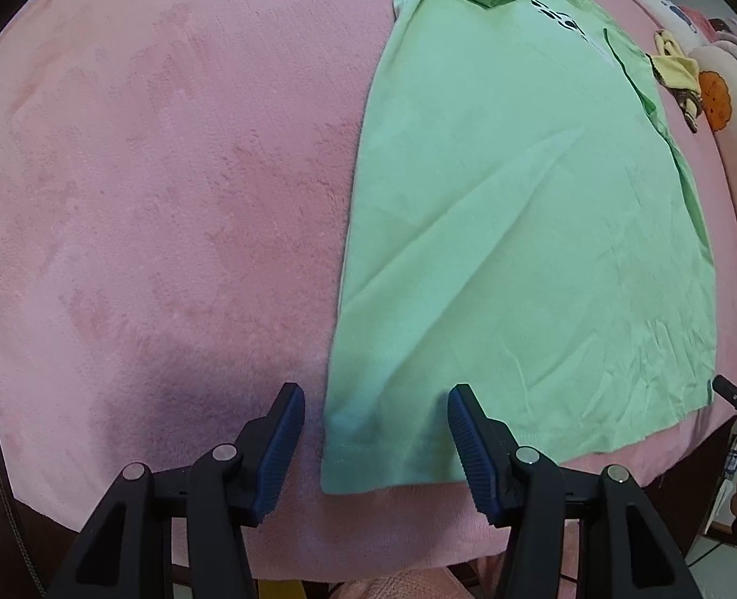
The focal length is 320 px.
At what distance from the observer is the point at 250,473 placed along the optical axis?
69mm

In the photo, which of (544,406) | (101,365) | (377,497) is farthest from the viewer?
(544,406)

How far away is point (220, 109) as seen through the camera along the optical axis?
0.118 m

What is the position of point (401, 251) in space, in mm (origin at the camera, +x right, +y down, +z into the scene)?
(14, -21, 137)

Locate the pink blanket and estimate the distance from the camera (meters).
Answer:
[152,205], 0.109 meters

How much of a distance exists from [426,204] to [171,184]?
0.374ft

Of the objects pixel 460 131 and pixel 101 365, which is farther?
pixel 460 131

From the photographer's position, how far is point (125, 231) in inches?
4.16

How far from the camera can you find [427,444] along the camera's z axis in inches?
5.33

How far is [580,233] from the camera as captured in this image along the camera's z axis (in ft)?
0.552

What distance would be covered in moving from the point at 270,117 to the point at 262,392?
0.390ft

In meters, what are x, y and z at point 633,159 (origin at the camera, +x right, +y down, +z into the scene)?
(0.220, -0.119, 0.183)

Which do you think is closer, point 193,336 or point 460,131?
point 193,336

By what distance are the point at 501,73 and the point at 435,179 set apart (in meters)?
0.100

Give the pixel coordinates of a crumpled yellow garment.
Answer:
(679, 71)

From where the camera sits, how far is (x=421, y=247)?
0.457 feet

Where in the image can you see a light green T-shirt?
[521,205]

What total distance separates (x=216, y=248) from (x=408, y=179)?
8.9 centimetres

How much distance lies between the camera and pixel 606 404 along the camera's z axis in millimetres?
169

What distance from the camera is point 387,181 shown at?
0.449 ft
